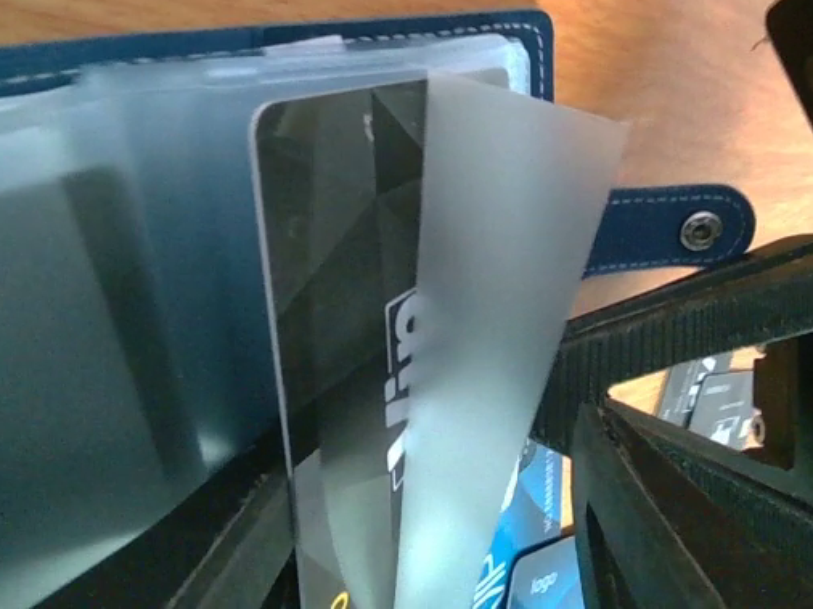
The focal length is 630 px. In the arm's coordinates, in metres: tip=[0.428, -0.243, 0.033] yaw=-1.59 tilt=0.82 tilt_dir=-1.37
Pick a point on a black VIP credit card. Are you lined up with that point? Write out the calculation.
Black VIP credit card: at (336, 158)
Going straight down, the gripper lands at: (424, 424)
Error right in the image: about -0.017 m
Error up in the image: about 0.046 m
Image right, in the arm's axes = (cos(yaw), sin(yaw)) = (cos(-1.59), sin(-1.59)) = (-0.019, -1.000)
Image up, in the arm's axes = (-sin(yaw), cos(yaw)) = (1.000, -0.019)
Move = error right * image right + error up * image up = -0.017 * (-0.019, -1.000) + 0.046 * (1.000, -0.019) = (0.046, 0.016) m
Target = tip + move = (0.428, -0.243) + (0.046, 0.016) = (0.474, -0.227) m
Length of the move = sqrt(0.046^2 + 0.016^2) = 0.049 m
Lined up (within 0.02 m)? 0.049 >= 0.02, so no
